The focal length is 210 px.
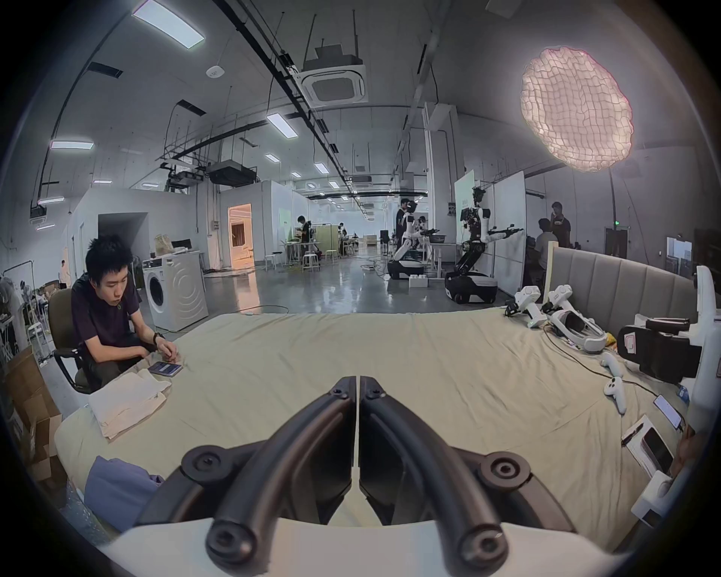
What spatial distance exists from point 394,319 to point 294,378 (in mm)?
559

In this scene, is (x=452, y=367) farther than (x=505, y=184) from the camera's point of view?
No

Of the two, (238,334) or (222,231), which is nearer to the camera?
(238,334)

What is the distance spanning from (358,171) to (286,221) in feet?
10.69

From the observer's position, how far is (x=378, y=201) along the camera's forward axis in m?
6.67

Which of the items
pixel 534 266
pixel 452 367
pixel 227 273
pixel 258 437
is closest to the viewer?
pixel 258 437

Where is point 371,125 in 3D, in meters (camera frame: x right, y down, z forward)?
(0.330, -5.158, 5.413)

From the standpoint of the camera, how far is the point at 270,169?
6.27m

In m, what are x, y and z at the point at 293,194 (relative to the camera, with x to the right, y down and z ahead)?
(-2.397, -3.349, 6.844)

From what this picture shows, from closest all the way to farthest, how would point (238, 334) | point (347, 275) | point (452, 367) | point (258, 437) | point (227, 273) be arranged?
point (258, 437) < point (452, 367) < point (238, 334) < point (347, 275) < point (227, 273)

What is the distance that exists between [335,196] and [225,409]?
7.18 metres

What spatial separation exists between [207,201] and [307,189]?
362.0 centimetres

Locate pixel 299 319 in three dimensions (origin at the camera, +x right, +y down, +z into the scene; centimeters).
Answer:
(-30.0, 14.5, 99.6)

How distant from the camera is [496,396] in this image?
0.42m

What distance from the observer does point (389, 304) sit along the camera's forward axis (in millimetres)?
2742

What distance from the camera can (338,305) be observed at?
9.261ft

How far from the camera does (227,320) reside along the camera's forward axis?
964mm

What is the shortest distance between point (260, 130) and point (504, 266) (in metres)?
7.08

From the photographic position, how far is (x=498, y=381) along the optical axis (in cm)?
47.3

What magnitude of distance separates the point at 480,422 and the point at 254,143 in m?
7.85

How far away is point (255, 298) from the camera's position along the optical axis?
10.705ft

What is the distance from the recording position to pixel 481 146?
199.95 inches

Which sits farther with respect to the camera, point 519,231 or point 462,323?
point 519,231
